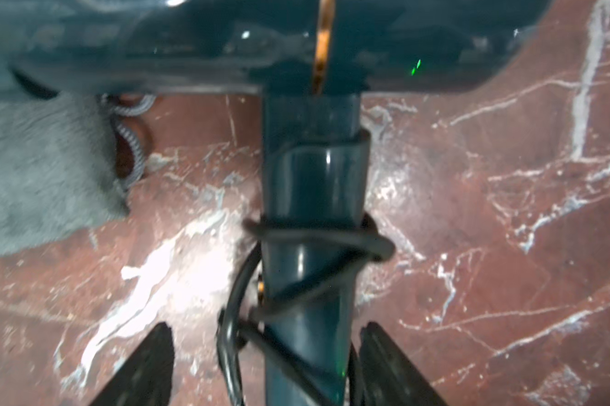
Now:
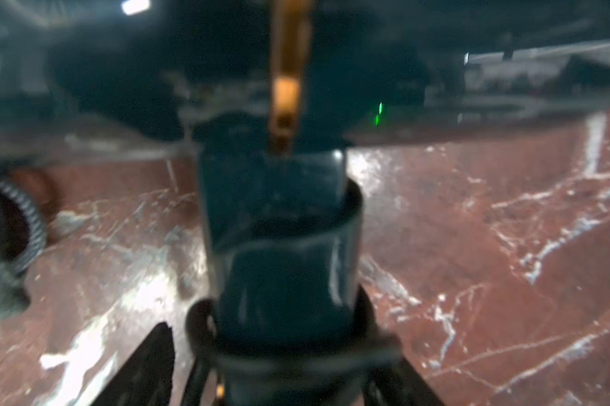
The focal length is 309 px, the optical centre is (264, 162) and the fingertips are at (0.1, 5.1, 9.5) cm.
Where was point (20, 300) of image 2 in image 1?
[124, 209]
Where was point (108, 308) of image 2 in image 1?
[175, 233]
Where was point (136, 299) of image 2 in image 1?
[197, 228]
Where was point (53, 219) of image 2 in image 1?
[147, 159]
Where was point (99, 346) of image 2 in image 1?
[165, 266]
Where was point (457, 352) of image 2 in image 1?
[457, 310]
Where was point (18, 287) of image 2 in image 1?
[124, 199]
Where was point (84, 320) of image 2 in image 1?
[157, 242]
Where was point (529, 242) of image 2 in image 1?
[523, 214]
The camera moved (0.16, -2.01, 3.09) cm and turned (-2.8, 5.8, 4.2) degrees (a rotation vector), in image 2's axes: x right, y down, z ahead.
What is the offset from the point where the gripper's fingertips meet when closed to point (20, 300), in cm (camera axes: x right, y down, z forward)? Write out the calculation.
In image 1: (124, 209)
Lens distortion: small
With the camera's turn undone = (124, 209) rotated by (2.8, -5.8, -4.2) degrees = (89, 207)
Shift in y = 207 - 300 = -93 px
Pixels from centre = 207 - 162 = 45 px
Depth = (focal length × move down - pixels from centre × move ahead) / shift = (309 × (-2.01) - 45 × 3.09) / (-93) = (-621.09 - 139.05) / (-93) = -760.14 / (-93) = 8.2 cm
Right of the camera ≈ -6.5 cm
Down from the camera ≈ 3.4 cm
From the fingertips = (right, down, depth) - fingertips = (-6.5, 3.4, 8.2) - (0.1, 5.1, 9.5) = (-6.6, -1.7, -1.3) cm
Between the fingers? no
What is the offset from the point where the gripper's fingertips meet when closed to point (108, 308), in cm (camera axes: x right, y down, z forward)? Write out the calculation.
In image 1: (175, 233)
Lens distortion: small
With the camera's turn undone = (175, 233) rotated by (2.8, -5.8, -4.2) degrees = (146, 227)
Shift in y = 227 - 308 = -81 px
Pixels from centre = 227 - 162 = 65 px
Depth = (focal length × move down - pixels from centre × move ahead) / shift = (309 × (-2.01) - 65 × 3.09) / (-81) = (-621.09 - 200.85) / (-81) = -821.94 / (-81) = 10.1 cm
Right of the camera ≈ -5.1 cm
Down from the camera ≈ 4.5 cm
From the fingertips = (right, down, depth) - fingertips = (-5.1, 4.5, 10.1) - (0.1, 5.1, 9.5) = (-5.2, -0.6, 0.6) cm
Between the fingers? no
